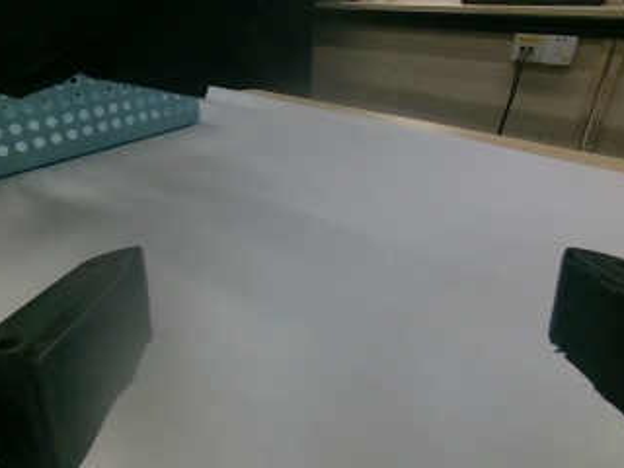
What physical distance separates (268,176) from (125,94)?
183mm

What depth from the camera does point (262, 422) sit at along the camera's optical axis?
168 millimetres

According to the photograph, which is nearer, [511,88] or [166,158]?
[166,158]

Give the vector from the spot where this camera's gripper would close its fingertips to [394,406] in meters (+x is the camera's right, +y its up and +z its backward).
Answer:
(0.025, -0.064, -0.060)

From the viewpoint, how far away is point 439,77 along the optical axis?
147.9 centimetres

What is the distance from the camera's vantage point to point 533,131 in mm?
1386

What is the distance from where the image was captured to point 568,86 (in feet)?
4.177

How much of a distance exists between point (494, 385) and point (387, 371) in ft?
0.149

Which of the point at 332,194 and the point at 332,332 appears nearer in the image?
the point at 332,332

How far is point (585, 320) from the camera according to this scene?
79 millimetres

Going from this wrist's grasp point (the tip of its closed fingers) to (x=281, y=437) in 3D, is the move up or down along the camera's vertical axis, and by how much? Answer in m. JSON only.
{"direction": "down", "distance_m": 0.072}

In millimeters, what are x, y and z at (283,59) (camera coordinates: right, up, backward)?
(-89, 550, -1332)

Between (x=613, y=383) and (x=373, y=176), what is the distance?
0.302 metres

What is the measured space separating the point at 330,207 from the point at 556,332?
0.238 meters

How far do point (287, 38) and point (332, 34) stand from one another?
38.9cm

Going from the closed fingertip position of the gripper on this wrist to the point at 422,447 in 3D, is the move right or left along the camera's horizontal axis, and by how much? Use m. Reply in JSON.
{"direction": "right", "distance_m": 0.032}

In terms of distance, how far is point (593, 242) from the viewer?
0.893 feet

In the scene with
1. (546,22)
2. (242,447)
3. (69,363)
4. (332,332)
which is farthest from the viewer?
(546,22)

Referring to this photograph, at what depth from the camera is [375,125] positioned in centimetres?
48.5

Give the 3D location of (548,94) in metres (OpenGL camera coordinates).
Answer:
(0.737, 0.434, -1.310)

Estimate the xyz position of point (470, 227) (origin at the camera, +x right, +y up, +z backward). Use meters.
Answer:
(0.110, 0.005, -0.292)

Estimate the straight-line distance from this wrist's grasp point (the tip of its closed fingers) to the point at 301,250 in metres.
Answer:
0.159

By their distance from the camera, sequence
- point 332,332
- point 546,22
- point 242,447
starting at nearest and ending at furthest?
1. point 242,447
2. point 332,332
3. point 546,22

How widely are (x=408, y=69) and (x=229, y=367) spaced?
1543 mm

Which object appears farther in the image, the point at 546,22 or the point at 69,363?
the point at 546,22

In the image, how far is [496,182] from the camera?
35.3 centimetres

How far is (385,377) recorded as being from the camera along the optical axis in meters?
0.185
